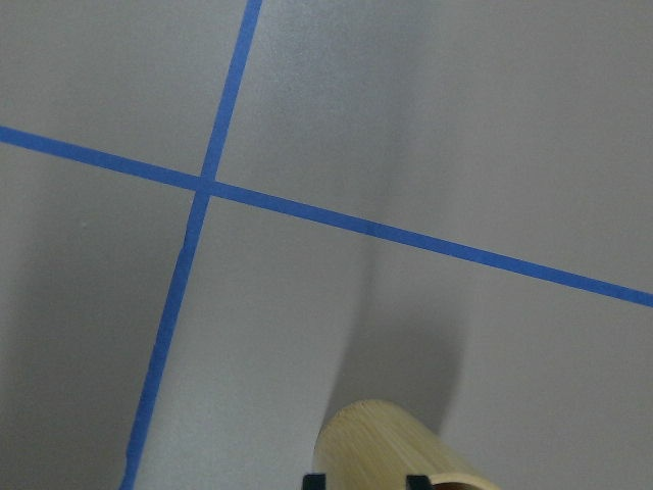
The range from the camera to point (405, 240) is 33.8 centimetres.
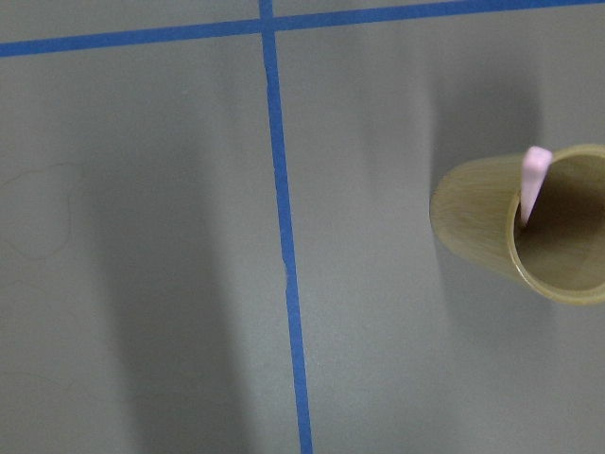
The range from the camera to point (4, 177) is 33.8 centimetres.
